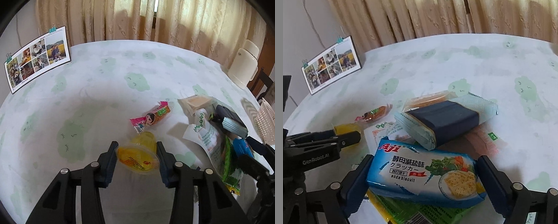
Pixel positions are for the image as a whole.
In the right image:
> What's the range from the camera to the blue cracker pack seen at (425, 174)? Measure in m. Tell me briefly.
The distance between the lens and the blue cracker pack seen at (425, 174) is 0.096 m.
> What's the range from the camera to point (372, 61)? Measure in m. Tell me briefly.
The distance between the lens and point (372, 61) is 0.510 m.
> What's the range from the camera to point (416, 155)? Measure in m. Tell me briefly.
The distance between the lens and point (416, 155) is 0.108 m.
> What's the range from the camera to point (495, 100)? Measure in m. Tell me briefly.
The distance between the lens and point (495, 100) is 0.194 m.
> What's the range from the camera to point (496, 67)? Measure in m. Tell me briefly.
The distance between the lens and point (496, 67) is 0.258 m.
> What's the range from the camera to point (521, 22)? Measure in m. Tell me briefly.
The distance between the lens and point (521, 22) is 0.533 m.
